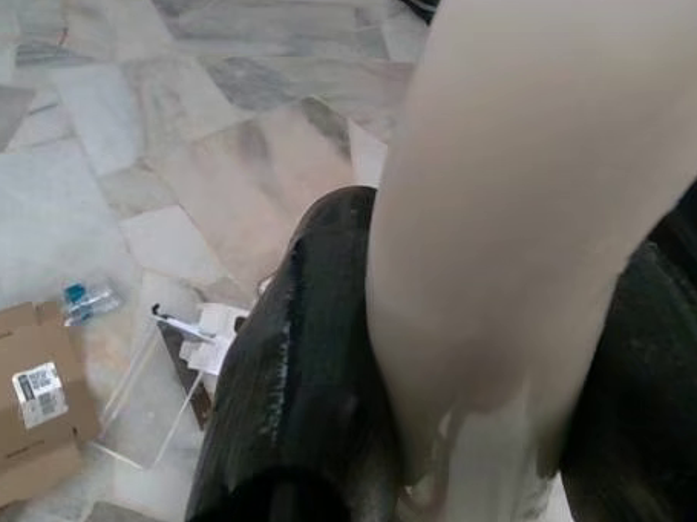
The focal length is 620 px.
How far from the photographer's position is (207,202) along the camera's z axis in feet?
3.60

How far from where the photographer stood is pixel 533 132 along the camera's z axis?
7.9cm

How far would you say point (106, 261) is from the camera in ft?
3.22

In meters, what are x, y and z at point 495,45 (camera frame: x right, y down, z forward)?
(0.020, -0.029, 0.080)

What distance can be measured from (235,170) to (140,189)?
0.564ft

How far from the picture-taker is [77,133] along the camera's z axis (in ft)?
3.84

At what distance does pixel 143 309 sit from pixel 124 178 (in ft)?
0.97

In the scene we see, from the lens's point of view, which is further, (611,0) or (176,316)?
(176,316)

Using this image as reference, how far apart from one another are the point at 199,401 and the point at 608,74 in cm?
82.0

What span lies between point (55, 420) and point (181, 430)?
5.84 inches

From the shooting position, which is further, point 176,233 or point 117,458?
point 176,233

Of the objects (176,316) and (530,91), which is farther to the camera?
(176,316)

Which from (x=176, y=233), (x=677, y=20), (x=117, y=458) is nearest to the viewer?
(x=677, y=20)

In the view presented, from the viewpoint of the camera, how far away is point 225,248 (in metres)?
1.03

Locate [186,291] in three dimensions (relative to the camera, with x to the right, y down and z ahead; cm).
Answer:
(-24.8, 4.5, 96.4)

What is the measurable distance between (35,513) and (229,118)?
78.9cm

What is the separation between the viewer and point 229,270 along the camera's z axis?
1.00 meters

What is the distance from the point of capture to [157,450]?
80.3 cm

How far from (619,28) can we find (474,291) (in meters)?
0.04

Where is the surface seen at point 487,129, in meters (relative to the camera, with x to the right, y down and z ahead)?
(0.019, -0.018, 0.081)

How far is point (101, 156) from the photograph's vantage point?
1135 millimetres

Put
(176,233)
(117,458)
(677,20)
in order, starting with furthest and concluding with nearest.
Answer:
(176,233) > (117,458) > (677,20)

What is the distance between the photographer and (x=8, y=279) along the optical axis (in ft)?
3.07
